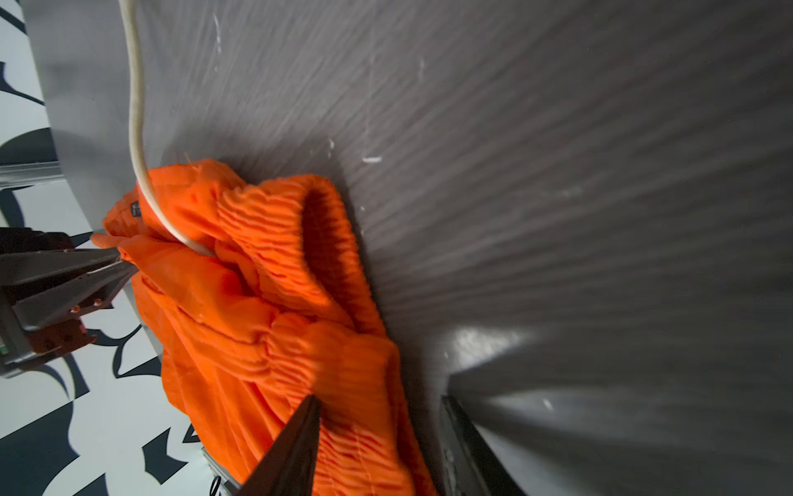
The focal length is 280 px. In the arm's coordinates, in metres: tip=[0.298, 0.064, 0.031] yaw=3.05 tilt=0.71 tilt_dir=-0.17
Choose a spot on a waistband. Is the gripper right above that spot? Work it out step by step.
Waistband: at (343, 373)
Where the gripper would land: (375, 409)
Error right in the picture ≈ -0.009 m
Error up in the picture ≈ 0.014 m
Picture right, in the arm's axes = (cos(yaw), sin(yaw)) = (cos(3.05), sin(3.05)) = (-0.996, 0.091)
Picture up, in the arm's axes = (-sin(yaw), cos(yaw)) = (-0.091, -0.996)
Move = error right × picture right + error up × picture up = -0.009 × (-0.996, 0.091) + 0.014 × (-0.091, -0.996) = (0.008, -0.015) m
Target = tip + move = (0.298, 0.064) + (0.008, -0.015) = (0.306, 0.049) m
Distance to move = √(0.008² + (-0.015)²) = 0.017 m
Lined up (within 0.02 m)? 0.017 < 0.02, so yes
